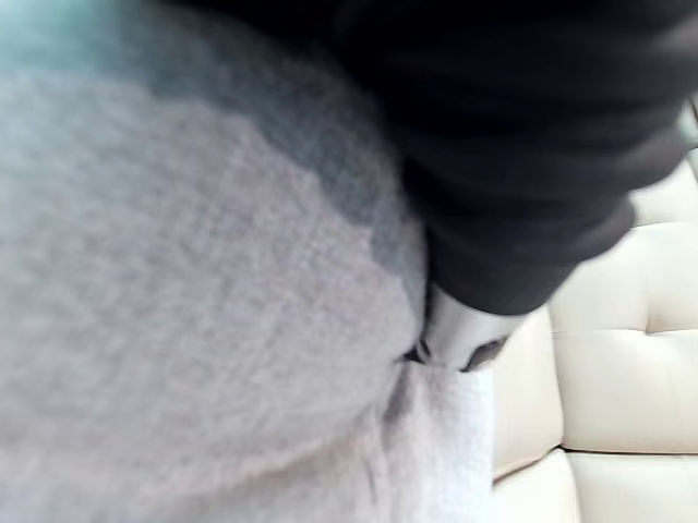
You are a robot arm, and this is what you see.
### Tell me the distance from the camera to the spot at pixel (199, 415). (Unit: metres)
around 0.055 metres

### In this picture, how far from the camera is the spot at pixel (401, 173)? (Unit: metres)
around 0.063 metres

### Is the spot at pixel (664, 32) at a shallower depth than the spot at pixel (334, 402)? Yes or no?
yes

